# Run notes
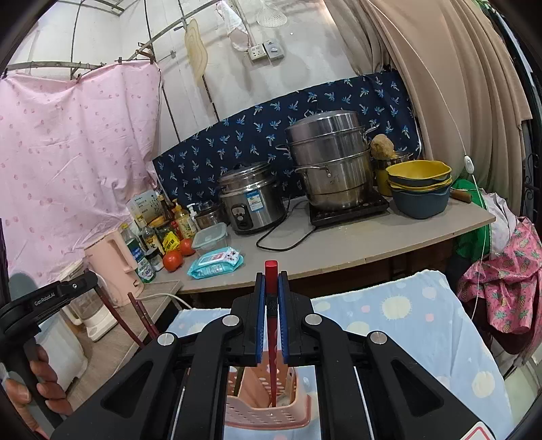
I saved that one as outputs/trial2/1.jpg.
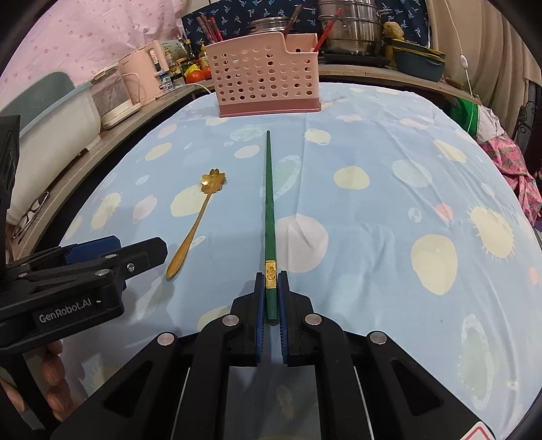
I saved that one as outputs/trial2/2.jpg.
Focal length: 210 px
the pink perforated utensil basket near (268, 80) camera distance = 0.278m
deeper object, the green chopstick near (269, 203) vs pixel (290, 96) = pixel (290, 96)
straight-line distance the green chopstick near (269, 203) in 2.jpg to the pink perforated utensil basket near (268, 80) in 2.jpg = 0.242m
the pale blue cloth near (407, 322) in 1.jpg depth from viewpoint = 0.300m
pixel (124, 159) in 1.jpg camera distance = 0.851m
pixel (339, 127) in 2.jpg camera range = 0.248m
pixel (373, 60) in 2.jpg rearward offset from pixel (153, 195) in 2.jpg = 0.348m
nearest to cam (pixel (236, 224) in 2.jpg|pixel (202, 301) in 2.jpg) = pixel (202, 301) in 2.jpg
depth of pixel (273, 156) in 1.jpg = 0.991m
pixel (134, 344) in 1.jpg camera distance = 0.381m
